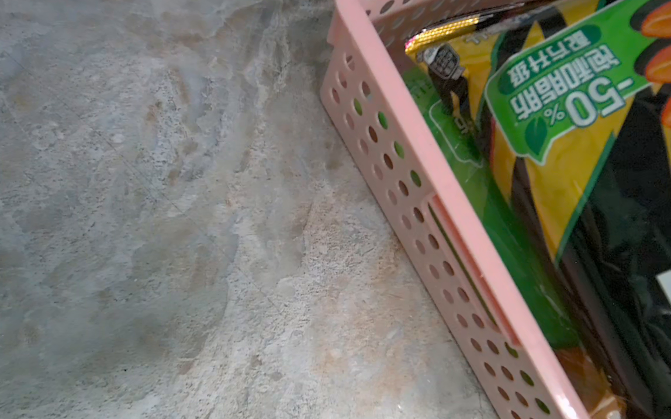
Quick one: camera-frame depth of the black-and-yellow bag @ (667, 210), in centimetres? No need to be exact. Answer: 14 centimetres
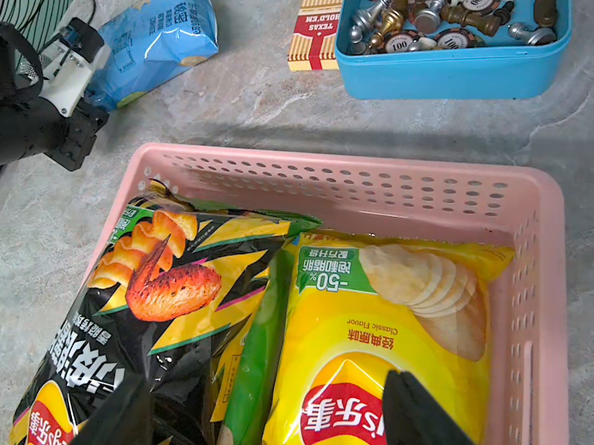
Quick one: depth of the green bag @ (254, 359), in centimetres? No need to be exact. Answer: 28 centimetres
